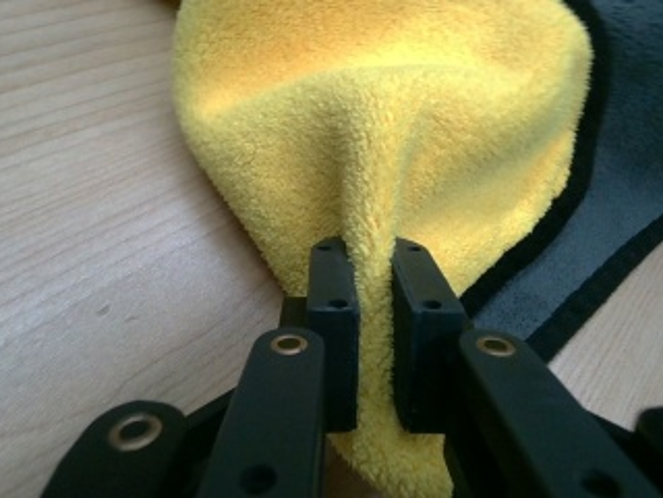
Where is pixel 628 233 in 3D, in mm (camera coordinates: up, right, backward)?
(6, 124, -189)

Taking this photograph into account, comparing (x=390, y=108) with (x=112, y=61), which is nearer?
(x=390, y=108)

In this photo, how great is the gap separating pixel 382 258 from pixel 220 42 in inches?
3.50

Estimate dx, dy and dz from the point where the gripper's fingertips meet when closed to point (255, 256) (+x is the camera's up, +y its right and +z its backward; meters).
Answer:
(0.005, -0.031, -0.028)

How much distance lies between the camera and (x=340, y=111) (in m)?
0.10

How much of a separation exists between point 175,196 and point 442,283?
9.4cm

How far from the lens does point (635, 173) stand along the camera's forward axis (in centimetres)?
20.5

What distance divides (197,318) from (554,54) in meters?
0.14

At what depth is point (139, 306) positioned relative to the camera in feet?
0.40

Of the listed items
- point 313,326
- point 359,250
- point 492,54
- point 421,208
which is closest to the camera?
point 313,326

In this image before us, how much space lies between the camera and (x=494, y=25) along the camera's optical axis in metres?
0.14

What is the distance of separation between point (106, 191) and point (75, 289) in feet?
0.11

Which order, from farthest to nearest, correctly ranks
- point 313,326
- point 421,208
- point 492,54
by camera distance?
point 492,54
point 421,208
point 313,326

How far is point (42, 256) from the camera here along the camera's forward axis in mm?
120

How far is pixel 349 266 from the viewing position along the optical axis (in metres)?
0.09

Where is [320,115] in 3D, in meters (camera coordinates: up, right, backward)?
(0.030, -0.003, -0.102)

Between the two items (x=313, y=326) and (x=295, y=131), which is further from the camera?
(x=295, y=131)

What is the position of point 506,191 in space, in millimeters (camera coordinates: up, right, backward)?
(19, 58, -150)

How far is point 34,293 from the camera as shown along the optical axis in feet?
0.38

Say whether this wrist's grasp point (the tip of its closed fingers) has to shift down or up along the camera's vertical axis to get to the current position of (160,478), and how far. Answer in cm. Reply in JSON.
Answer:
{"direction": "down", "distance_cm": 1.8}

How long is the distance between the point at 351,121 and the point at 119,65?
10.9 centimetres

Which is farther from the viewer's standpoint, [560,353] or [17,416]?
[560,353]

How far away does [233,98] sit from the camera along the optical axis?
0.13 metres

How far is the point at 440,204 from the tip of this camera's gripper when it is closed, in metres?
0.03

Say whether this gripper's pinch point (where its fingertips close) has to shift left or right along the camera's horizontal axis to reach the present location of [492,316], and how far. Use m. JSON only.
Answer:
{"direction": "right", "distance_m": 0.043}

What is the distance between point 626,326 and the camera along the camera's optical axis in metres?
0.17
